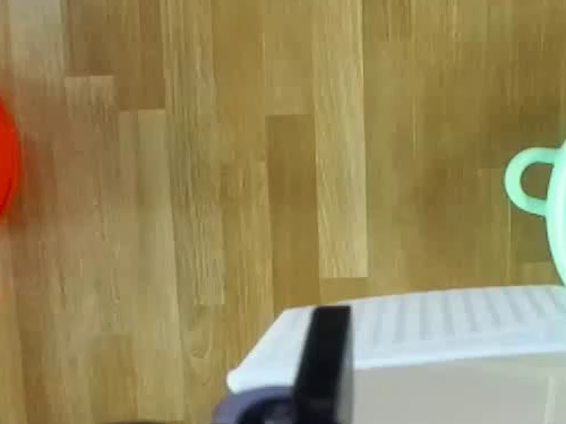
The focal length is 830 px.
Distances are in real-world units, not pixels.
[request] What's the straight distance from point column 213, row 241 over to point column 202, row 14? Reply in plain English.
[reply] Just about 125 mm.
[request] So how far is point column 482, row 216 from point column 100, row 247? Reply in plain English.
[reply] Around 216 mm, point to point.
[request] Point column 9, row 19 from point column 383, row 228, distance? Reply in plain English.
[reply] About 230 mm, straight-line.
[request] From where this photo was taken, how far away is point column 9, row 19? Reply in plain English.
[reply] Estimated at 482 mm.
